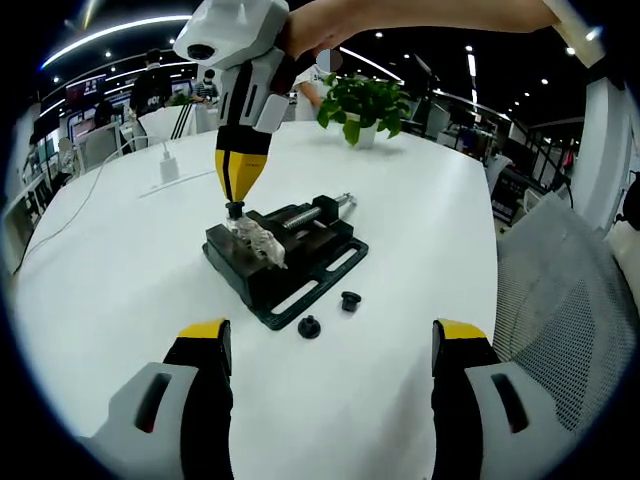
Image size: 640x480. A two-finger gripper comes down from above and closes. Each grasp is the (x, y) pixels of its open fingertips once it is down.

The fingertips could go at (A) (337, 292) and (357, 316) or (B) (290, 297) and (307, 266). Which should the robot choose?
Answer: A

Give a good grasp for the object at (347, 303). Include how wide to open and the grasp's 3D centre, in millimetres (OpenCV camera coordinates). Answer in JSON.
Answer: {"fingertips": [[345, 320], [351, 290]], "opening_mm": 36, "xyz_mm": [19, 65, 186]}

